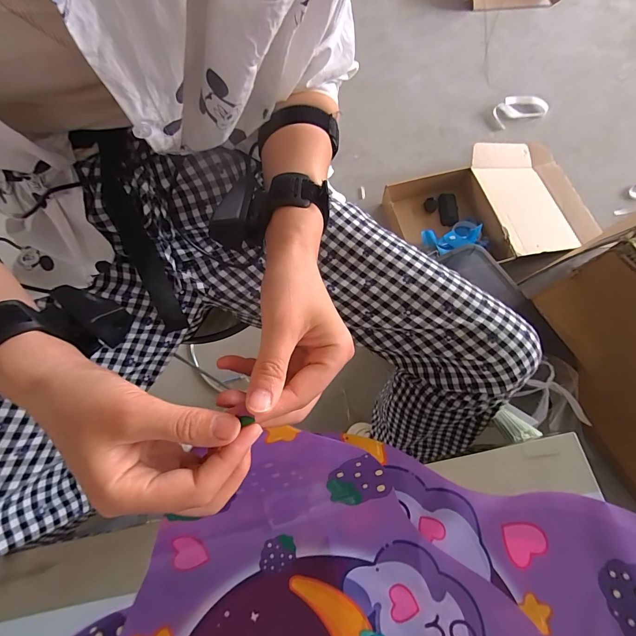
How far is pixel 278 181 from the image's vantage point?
27.6 cm

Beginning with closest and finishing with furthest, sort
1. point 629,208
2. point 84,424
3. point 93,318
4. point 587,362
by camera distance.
1. point 84,424
2. point 93,318
3. point 587,362
4. point 629,208

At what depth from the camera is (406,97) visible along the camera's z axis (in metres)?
1.236

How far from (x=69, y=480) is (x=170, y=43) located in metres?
0.500

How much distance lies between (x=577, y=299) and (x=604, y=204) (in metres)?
0.662

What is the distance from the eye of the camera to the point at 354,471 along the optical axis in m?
0.345

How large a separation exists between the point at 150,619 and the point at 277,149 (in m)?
0.489

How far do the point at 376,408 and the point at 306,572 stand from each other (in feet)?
1.211

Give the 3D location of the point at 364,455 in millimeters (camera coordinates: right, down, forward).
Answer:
(46, 137, 336)

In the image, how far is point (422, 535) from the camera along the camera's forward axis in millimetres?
368

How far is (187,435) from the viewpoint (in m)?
0.181

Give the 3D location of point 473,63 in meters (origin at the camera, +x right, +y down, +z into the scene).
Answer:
(0.588, -0.957, 1.277)

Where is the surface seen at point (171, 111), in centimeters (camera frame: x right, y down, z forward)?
(-9.6, -13.6, 22.3)

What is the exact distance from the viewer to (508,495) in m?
0.380

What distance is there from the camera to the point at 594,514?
369 mm

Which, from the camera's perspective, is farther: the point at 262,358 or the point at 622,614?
the point at 622,614

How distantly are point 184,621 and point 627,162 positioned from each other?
58.69 inches

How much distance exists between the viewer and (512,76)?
122.9 centimetres

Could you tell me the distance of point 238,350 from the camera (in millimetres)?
906

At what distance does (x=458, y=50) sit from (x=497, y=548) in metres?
1.616

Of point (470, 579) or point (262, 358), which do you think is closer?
point (262, 358)

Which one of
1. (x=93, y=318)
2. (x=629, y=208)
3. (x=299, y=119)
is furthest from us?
(x=629, y=208)

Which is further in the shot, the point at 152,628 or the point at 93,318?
the point at 152,628
